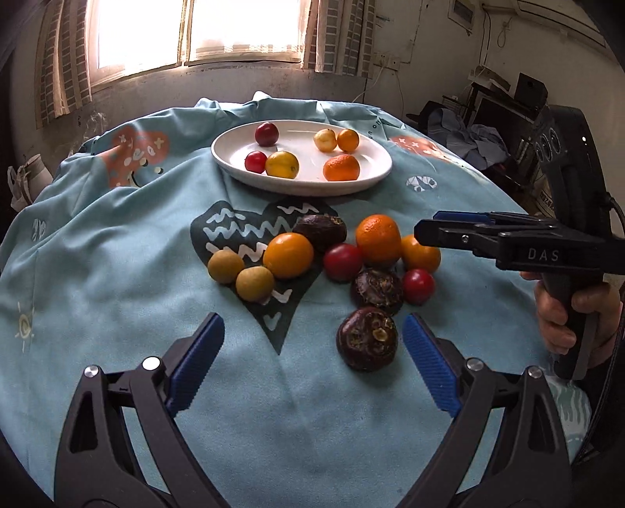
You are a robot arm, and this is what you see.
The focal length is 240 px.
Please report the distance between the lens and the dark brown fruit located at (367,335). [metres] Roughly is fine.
0.14 metres.

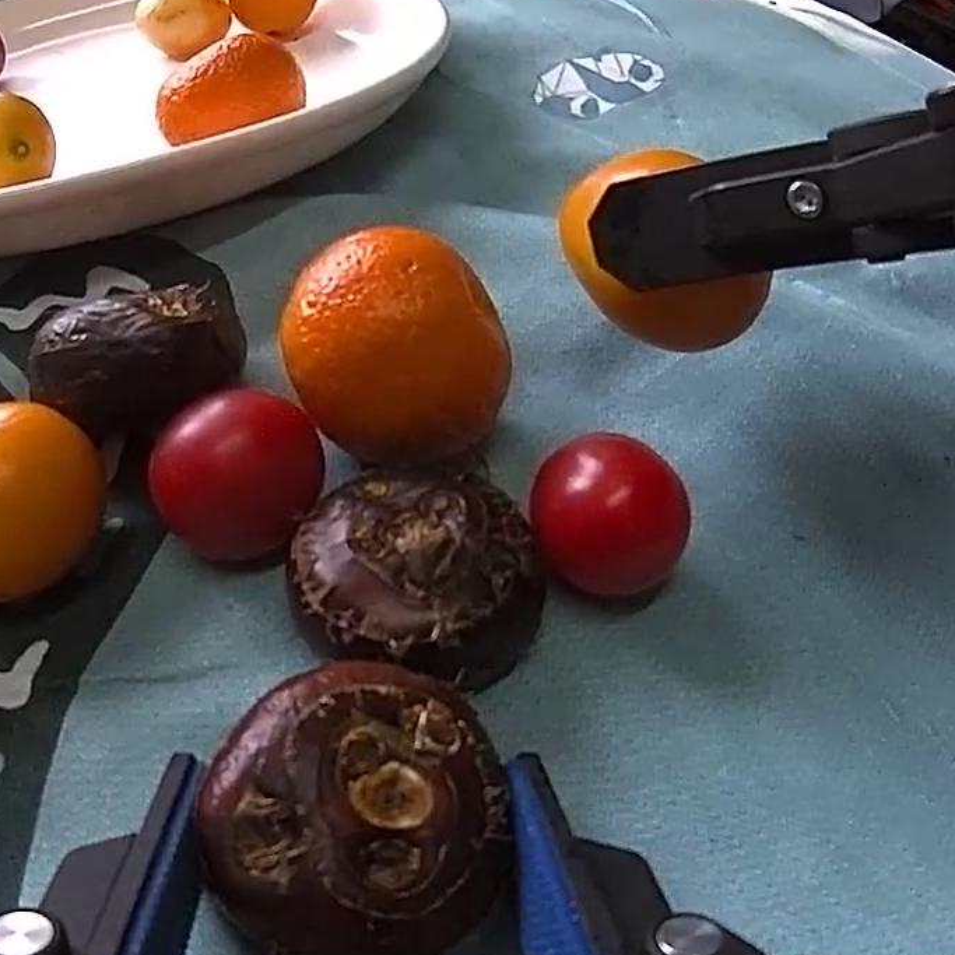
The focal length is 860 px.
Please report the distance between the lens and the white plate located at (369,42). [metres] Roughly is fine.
0.29 metres.

